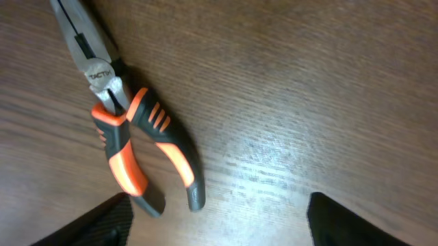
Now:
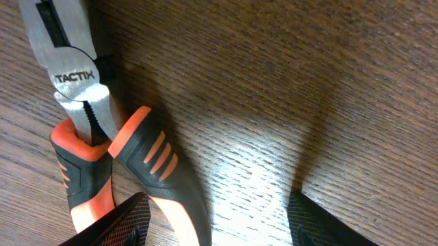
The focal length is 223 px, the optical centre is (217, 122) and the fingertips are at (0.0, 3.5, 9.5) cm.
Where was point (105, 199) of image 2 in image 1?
[128, 153]
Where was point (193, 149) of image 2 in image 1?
[181, 113]
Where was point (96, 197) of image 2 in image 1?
[123, 151]
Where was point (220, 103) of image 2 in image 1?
[191, 79]
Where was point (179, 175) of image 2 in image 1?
[172, 127]
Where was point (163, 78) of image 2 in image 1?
[152, 68]
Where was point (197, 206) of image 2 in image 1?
[188, 148]
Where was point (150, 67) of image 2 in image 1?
[143, 62]
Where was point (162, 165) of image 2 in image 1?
[160, 122]
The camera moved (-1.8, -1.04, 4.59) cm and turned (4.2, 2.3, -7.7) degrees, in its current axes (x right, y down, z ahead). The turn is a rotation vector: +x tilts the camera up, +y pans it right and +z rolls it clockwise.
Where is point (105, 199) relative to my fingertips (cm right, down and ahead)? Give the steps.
Same point in image 1: (128, 153)
Lens distortion: small
With the camera's turn undone = (128, 153) rotated by (-4.2, -2.3, 7.7) degrees = (112, 157)
Shift in y = 157 - 199 = -42 px
Pixels from centre = 157 - 122 = 35 px
Depth = (focal length * move down - pixels from centre * move ahead) / shift = (223 * (-1.04) - 35 * 4.59) / (-42) = (-231.92 - 160.65) / (-42) = -392.57 / (-42) = 9.3 cm
Right of the camera = (x - centre x) * depth / focal length = (105 - 217) * 9.3 / 223 = -4.7 cm
Down from the camera = (y - centre y) * depth / focal length = (199 - 122) * 9.3 / 223 = 3.2 cm
Offset = (right, down, depth) - fingertips = (-4.7, 3.2, 9.3) - (0.0, 3.5, 9.5) = (-4.7, -0.3, -0.2) cm
Would the fingertips close on that exact spot? maybe
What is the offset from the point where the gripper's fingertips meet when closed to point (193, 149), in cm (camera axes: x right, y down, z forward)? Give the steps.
Same point in image 1: (181, 113)
Lens distortion: small
With the camera's turn undone = (181, 113) rotated by (-4.2, -2.3, 7.7) degrees = (172, 124)
Shift in y = 124 - 149 = -25 px
Pixels from centre = 124 - 122 = 2 px
Depth = (focal length * move down - pixels from centre * move ahead) / shift = (223 * (-1.04) - 2 * 4.59) / (-25) = (-231.92 - 9.18) / (-25) = -241.1 / (-25) = 9.6 cm
Right of the camera = (x - centre x) * depth / focal length = (193 - 217) * 9.6 / 223 = -1.0 cm
Down from the camera = (y - centre y) * depth / focal length = (149 - 122) * 9.6 / 223 = 1.2 cm
Offset = (right, down, depth) - fingertips = (-1.0, 1.2, 9.6) - (0.0, 3.5, 9.5) = (-1.0, -2.3, 0.1) cm
Would the fingertips close on that exact spot? no
